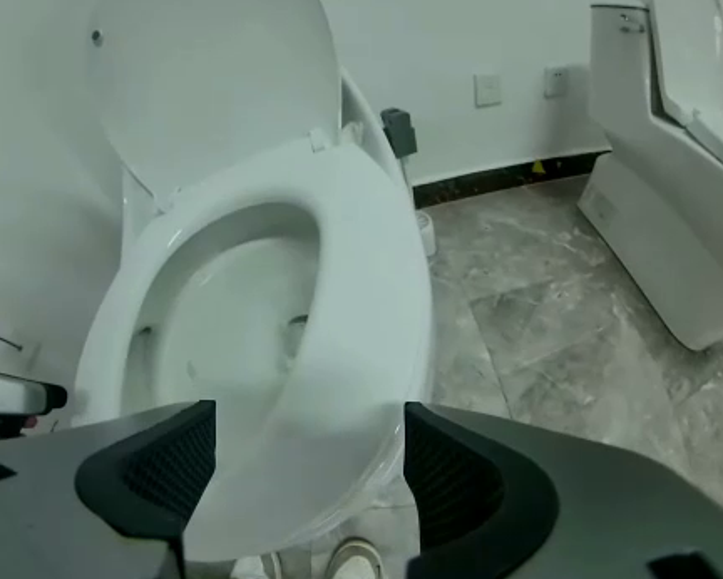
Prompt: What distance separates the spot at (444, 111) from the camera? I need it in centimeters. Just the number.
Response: 59.1

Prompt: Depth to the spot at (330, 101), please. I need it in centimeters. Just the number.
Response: 26.5

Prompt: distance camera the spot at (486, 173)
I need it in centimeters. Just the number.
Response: 74.9

